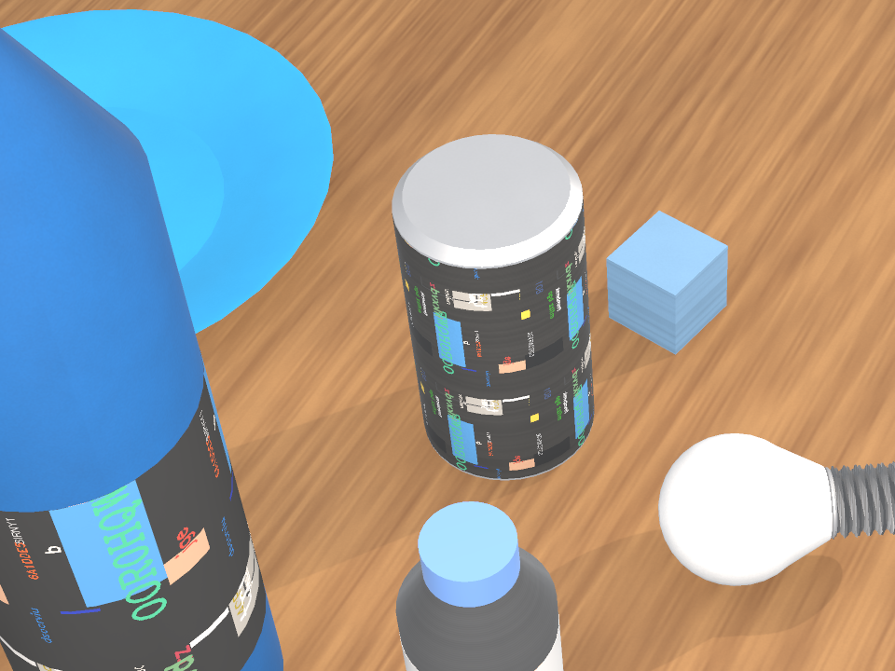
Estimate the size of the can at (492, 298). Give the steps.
Real size ≈ 13.2 cm
Endpoints: (483, 135), (504, 479)
Size in the image = sqrt((504 - 483)^2 + (479 - 135)^2) = 345 px
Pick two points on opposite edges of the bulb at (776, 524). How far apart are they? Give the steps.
Real size ≈ 4.4 cm
Endpoints: (776, 445), (776, 574)
Size in the image = 574 - 445 = 129 px
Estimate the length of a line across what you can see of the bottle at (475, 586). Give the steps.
Real size ≈ 4.8 cm
Endpoints: (401, 586), (554, 586)
Size in the image = 554 - 401 = 153 px
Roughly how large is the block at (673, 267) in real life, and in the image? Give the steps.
Real size ≈ 4.8 cm
Endpoints: (637, 333), (695, 229)
Size in the image = sqrt((695 - 637)^2 + (333 - 229)^2) = 119 px
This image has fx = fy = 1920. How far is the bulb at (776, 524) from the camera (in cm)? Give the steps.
Distance = focal length * real size / size in the image = 1920 * 4.4 / 129 = 65.5 cm
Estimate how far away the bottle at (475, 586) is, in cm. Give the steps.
Distance = focal length * real size / size in the image = 1920 * 4.8 / 153 = 60.2 cm
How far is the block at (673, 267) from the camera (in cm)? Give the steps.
Distance = focal length * real size / size in the image = 1920 * 4.8 / 119 = 77.4 cm
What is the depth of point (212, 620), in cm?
60.5
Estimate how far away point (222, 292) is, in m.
0.787
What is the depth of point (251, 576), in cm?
62.6
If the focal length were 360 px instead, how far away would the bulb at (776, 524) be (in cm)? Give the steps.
Distance = focal length * real size / size in the image = 360 * 4.4 / 129 = 12.3 cm
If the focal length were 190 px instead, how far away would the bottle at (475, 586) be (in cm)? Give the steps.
Distance = focal length * real size / size in the image = 190 * 4.8 / 153 = 6.0 cm
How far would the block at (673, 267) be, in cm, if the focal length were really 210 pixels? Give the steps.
Distance = focal length * real size / size in the image = 210 * 4.8 / 119 = 8.5 cm
